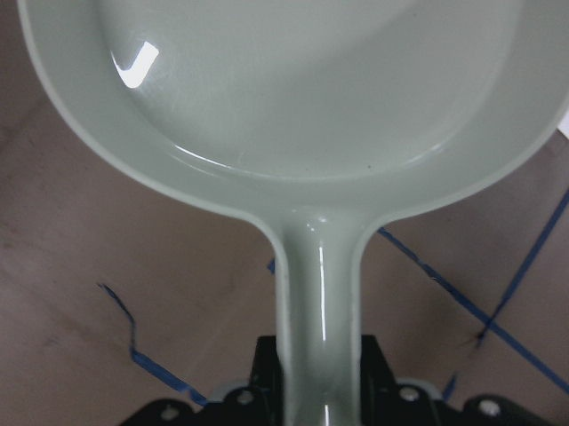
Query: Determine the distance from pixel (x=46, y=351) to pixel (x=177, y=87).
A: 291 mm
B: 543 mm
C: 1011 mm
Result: A
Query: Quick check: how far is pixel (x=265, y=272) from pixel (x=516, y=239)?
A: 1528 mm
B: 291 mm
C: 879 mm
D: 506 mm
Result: B
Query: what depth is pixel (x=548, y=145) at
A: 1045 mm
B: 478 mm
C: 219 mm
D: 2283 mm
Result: B
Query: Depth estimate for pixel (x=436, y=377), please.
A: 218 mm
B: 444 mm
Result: B
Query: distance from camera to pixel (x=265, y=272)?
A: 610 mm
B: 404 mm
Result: B
